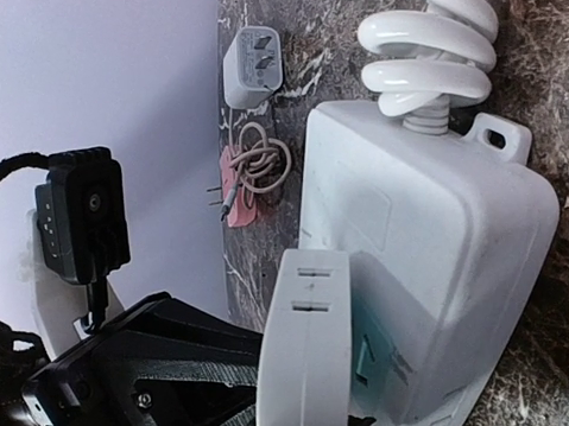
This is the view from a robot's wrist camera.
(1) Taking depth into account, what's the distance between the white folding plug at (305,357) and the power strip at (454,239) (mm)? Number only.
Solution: 37
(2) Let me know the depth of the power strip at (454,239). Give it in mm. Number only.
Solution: 73
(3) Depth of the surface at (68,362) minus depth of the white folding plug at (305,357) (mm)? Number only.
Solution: 60
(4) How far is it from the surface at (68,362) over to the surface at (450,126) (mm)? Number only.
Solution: 159
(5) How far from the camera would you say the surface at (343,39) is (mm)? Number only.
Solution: 158
